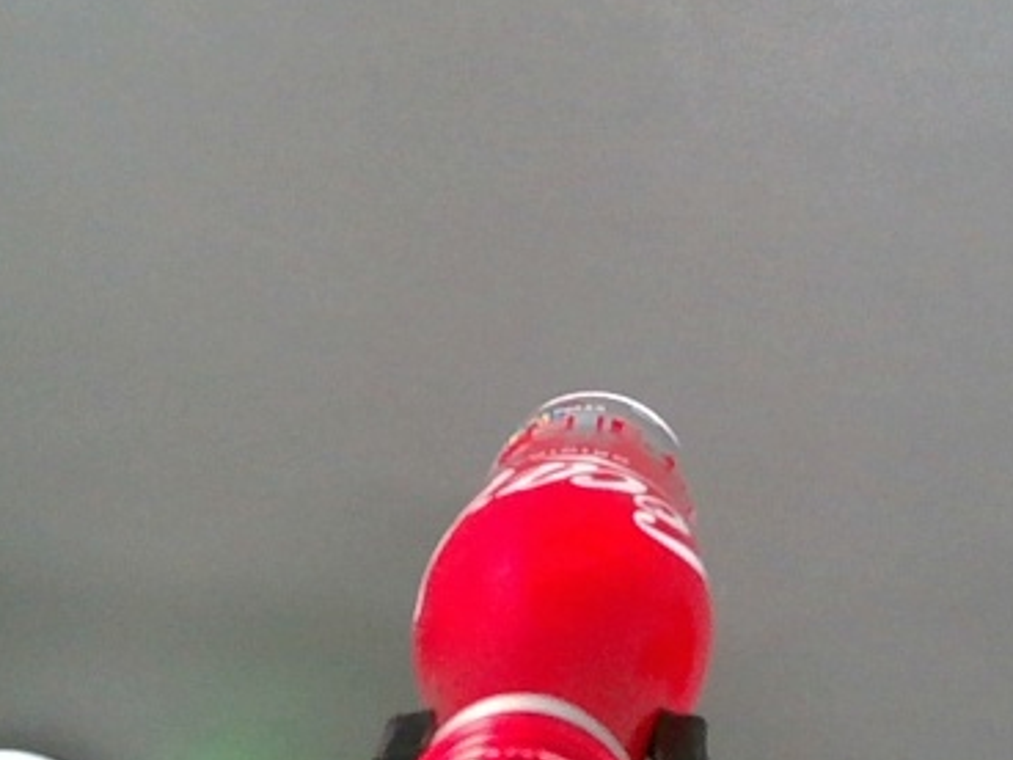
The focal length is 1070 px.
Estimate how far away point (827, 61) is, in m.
0.501
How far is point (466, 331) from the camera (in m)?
0.533
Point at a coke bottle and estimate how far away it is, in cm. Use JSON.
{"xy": [565, 587], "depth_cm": 14.1}
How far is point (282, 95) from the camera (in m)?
0.516
